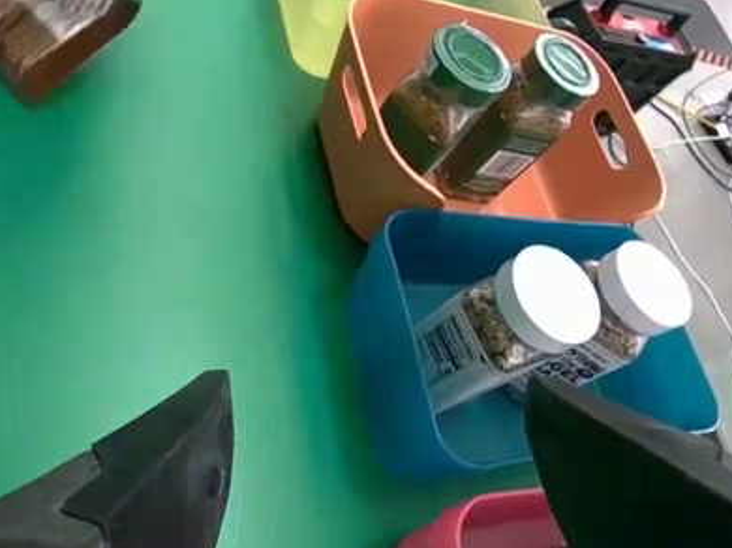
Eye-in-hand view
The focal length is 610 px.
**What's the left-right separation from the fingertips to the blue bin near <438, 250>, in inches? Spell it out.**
Right two inches

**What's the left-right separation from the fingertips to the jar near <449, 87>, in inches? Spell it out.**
Right two inches

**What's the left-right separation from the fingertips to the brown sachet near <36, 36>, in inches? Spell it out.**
Left six inches

